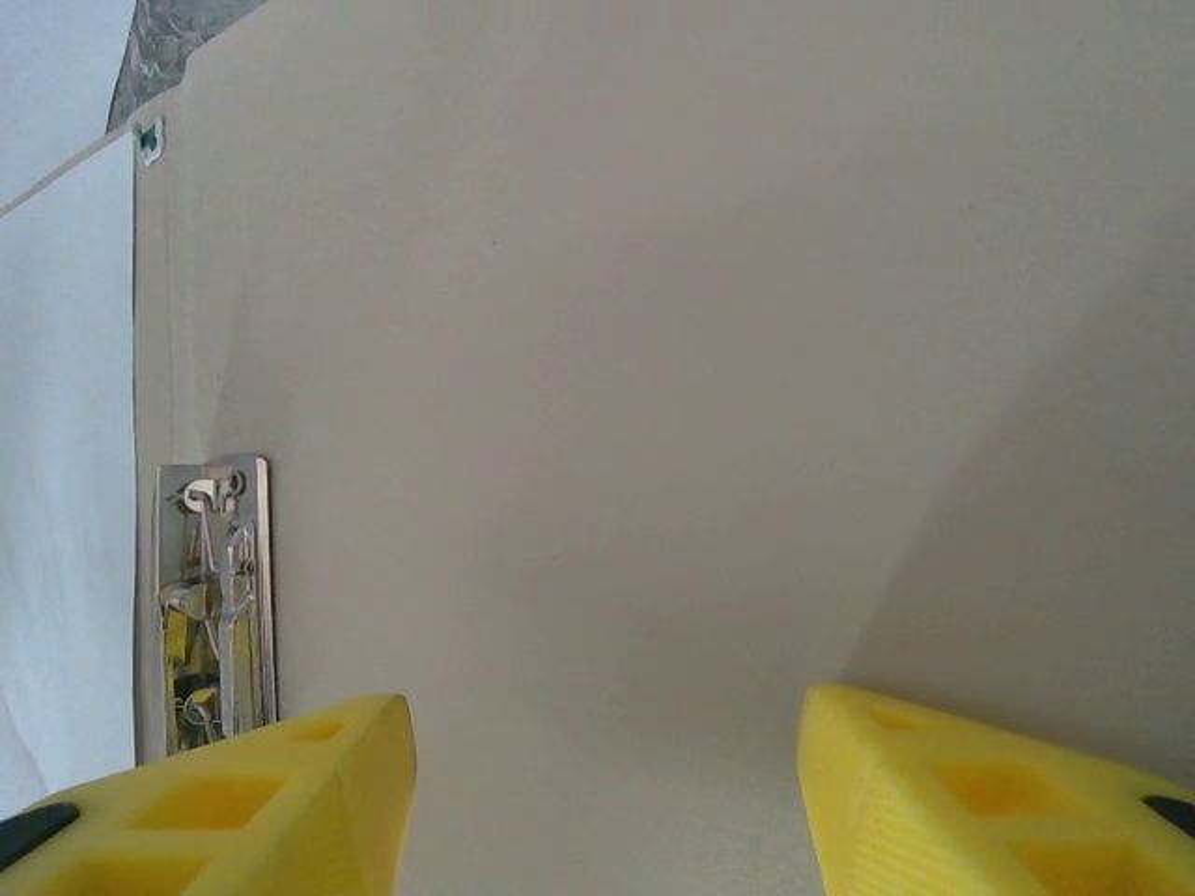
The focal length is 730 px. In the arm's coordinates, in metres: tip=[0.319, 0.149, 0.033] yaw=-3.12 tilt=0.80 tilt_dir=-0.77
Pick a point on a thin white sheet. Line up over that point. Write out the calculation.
Thin white sheet: at (68, 493)
Going straight down, the gripper lands at: (689, 691)
Gap right in the image ≈ -0.238 m
Gap up in the image ≈ 0.039 m
Image right, in the arm's axes = (cos(yaw), sin(yaw)) = (cos(-3.12), sin(-3.12)) = (-1.000, -0.022)
Image up, in the arm's axes = (-sin(yaw), cos(yaw)) = (0.022, -1.000)
Move = gap right · image right + gap up · image up = -0.238 · (-1.000, -0.022) + 0.039 · (0.022, -1.000) = (0.239, -0.034) m
Goal = tip + move = (0.319, 0.149) + (0.239, -0.034) = (0.558, 0.115) m
Length of the move = √(0.239² + (-0.034)²) = 0.241 m
Already lined up (within 0.02 m)? 0.241 ≥ 0.02, so no
